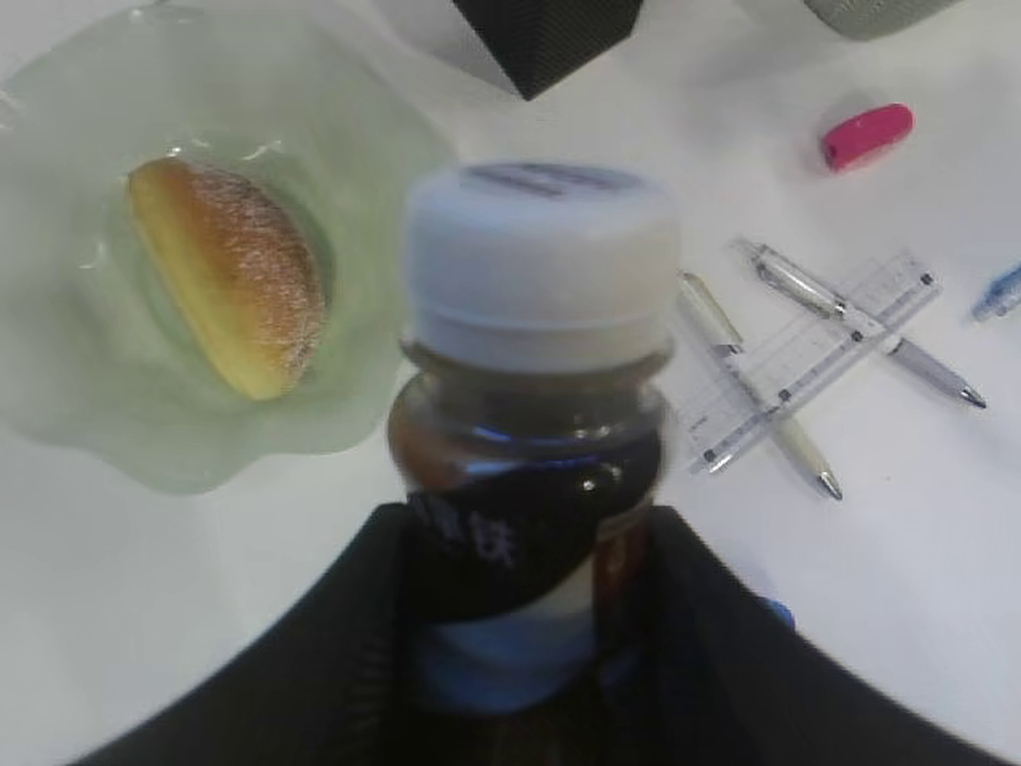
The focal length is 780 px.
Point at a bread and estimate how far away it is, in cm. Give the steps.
Location: (232, 259)
Edge pixels: (177, 159), (298, 378)
Apparent size = sqrt((298 - 177)^2 + (378 - 159)^2) = 250 px
True size ≈ 10.9 cm
Depth = focal length * true size / apparent size = 780 * 10.9 / 250 = 34.0 cm
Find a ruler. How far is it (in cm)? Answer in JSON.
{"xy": [814, 350], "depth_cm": 40.5}
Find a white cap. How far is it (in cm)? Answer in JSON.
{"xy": [540, 270], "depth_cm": 7.9}
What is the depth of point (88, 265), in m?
0.38
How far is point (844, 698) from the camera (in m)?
0.07
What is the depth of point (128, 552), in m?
0.37
